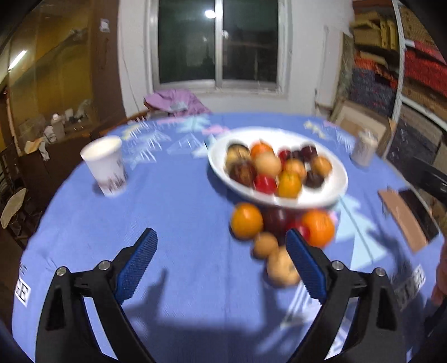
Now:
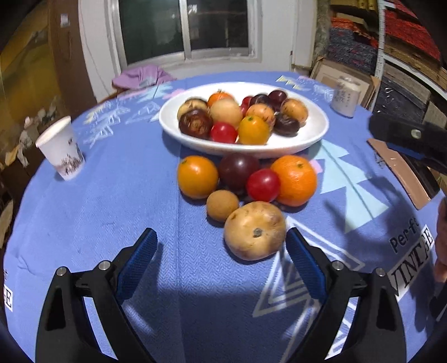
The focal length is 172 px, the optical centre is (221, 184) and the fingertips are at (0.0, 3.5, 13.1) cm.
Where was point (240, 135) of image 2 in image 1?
[278, 188]
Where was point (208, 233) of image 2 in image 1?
[253, 265]
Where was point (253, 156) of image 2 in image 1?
[290, 209]
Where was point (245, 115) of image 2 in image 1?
[283, 169]
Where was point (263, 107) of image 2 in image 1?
[298, 163]
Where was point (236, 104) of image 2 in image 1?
[276, 158]
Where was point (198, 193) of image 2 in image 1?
[247, 235]
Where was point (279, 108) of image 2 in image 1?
[308, 162]
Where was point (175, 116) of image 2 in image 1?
[222, 159]
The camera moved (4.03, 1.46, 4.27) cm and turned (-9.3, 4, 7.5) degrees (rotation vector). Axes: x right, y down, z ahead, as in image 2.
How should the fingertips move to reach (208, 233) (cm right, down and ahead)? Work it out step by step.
In image 1: (253, 265)
Lens distortion: too large to triangulate
Estimated depth ≈ 14.1 cm
Right of the camera = (x - centre x) × depth / focal length = (208 - 221) × 14.1 / 172 = -1.1 cm
Down from the camera = (y - centre y) × depth / focal length = (233 - 184) × 14.1 / 172 = 4.0 cm
From the fingertips = (right, down, depth) - fingertips = (-1.1, 4.0, 14.1) - (0.0, 3.5, 13.1) = (-1.1, 0.5, 1.0) cm
Between the fingers? maybe
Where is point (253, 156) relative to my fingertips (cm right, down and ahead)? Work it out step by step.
In image 1: (290, 209)
Lens distortion: too large to triangulate
Estimated depth ≈ 15.4 cm
Right of the camera = (x - centre x) × depth / focal length = (253 - 221) × 15.4 / 172 = 2.9 cm
Down from the camera = (y - centre y) × depth / focal length = (156 - 184) × 15.4 / 172 = -2.5 cm
From the fingertips = (right, down, depth) - fingertips = (2.9, -2.5, 15.4) - (0.0, 3.5, 13.1) = (2.9, -6.0, 2.3) cm
Between the fingers? no
